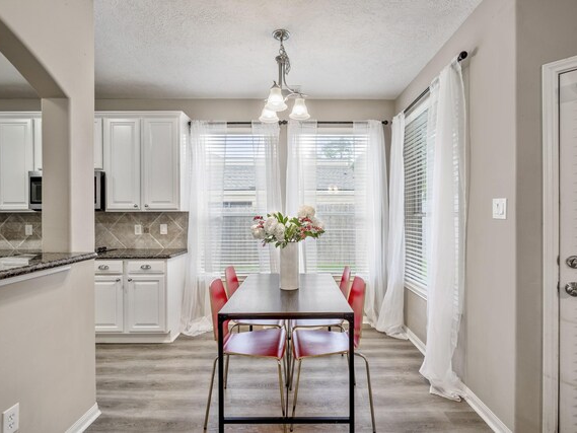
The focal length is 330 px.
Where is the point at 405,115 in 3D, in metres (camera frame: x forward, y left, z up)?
(3.43, -1.24, 1.08)

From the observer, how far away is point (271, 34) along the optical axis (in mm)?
2522

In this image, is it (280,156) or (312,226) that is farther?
(280,156)

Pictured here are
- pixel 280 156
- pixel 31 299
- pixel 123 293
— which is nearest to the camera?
pixel 31 299

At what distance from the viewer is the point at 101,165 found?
3576 mm

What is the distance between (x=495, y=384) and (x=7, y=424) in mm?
2558

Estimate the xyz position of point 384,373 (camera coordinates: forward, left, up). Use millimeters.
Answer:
(2620, -782, -1272)

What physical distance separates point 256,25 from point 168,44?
0.79 meters

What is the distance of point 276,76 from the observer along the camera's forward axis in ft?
10.8

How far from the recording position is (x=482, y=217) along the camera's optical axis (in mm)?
2120

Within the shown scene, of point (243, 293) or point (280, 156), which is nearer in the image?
point (243, 293)

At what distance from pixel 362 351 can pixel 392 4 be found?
285 centimetres

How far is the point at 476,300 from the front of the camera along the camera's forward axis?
218cm

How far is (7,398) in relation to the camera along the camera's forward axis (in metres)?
1.47

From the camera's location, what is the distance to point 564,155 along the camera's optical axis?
164 centimetres

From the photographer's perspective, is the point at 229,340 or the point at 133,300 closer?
the point at 229,340

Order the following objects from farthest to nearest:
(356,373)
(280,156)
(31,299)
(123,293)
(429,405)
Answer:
1. (280,156)
2. (123,293)
3. (356,373)
4. (429,405)
5. (31,299)

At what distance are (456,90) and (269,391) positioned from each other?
8.41 feet

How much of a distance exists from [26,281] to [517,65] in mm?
2756

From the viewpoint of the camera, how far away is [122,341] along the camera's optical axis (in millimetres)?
3376

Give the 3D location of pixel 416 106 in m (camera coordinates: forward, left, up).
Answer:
(3.13, -1.24, 1.06)

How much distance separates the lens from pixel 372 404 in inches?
80.0

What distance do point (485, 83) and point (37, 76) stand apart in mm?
2602
